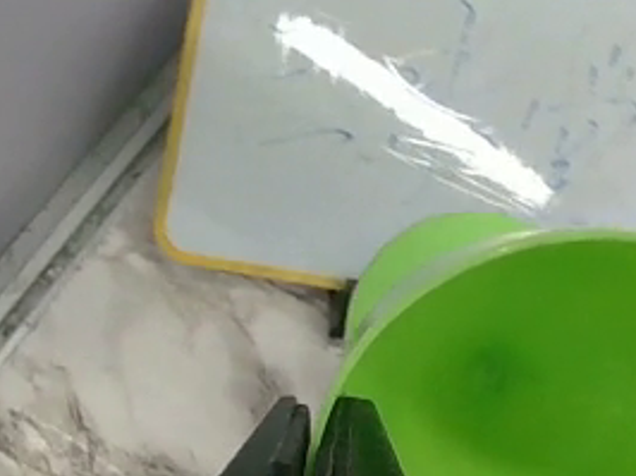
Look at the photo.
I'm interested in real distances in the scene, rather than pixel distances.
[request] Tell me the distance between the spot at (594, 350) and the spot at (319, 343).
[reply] distance from the spot at (594, 350) to the spot at (319, 343) is roughly 36.4 centimetres
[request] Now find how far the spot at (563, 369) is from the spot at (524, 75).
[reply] The vector from the spot at (524, 75) to the spot at (563, 369) has a length of 34.3 centimetres.
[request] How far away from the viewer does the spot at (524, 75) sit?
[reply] The camera is separated from the spot at (524, 75) by 51.0 centimetres.
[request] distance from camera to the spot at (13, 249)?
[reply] The spot at (13, 249) lies at roughly 53.3 centimetres from the camera.
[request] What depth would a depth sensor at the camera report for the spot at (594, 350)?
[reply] The range from the camera to the spot at (594, 350) is 18.3 centimetres.
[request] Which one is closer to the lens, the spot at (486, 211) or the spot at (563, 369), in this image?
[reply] Of the spot at (486, 211) and the spot at (563, 369), nearest the camera position is the spot at (563, 369).
